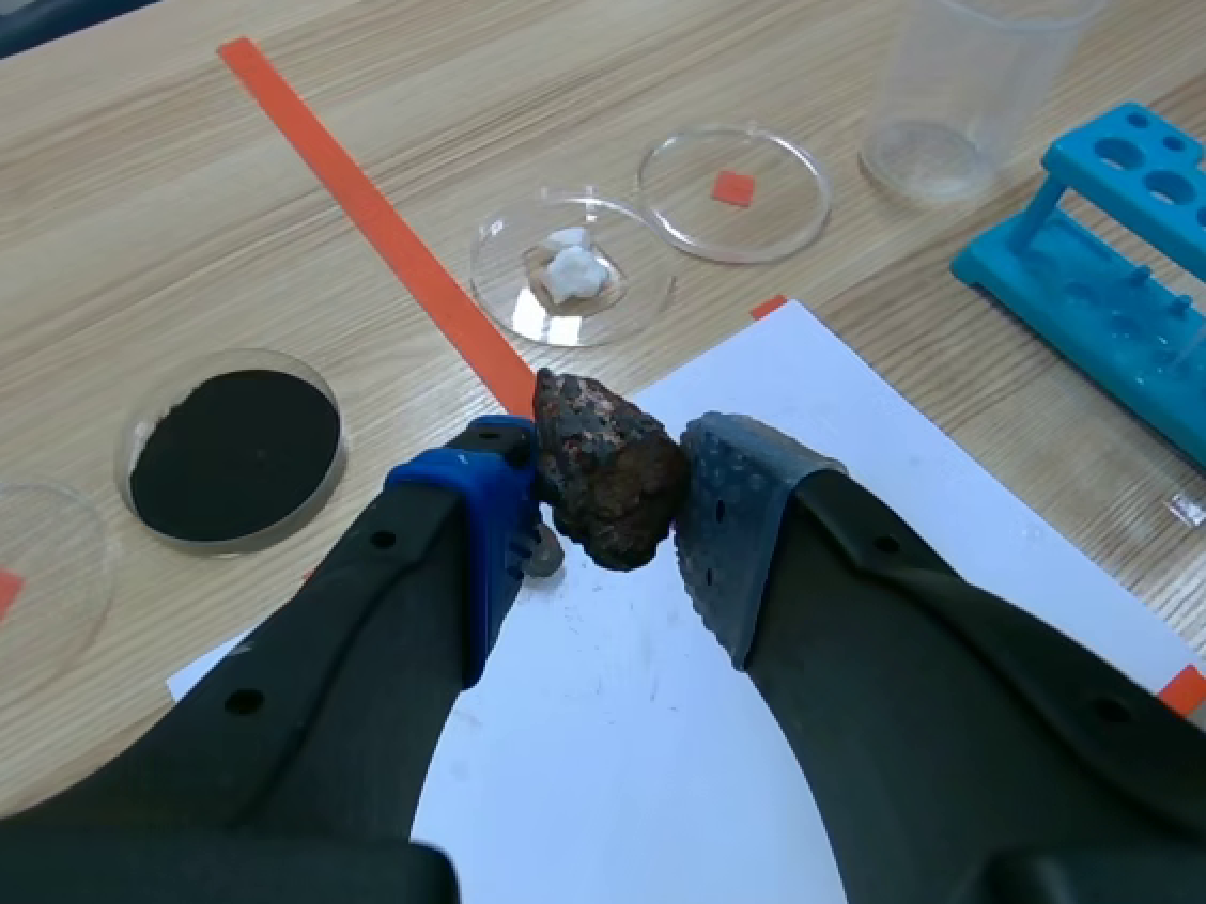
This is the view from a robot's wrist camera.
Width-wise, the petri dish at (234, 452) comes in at nine centimetres.
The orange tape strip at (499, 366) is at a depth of thirty-five centimetres.
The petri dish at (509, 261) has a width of nine centimetres.
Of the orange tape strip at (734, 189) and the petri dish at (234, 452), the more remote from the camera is the orange tape strip.
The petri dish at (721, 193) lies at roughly forty-one centimetres from the camera.
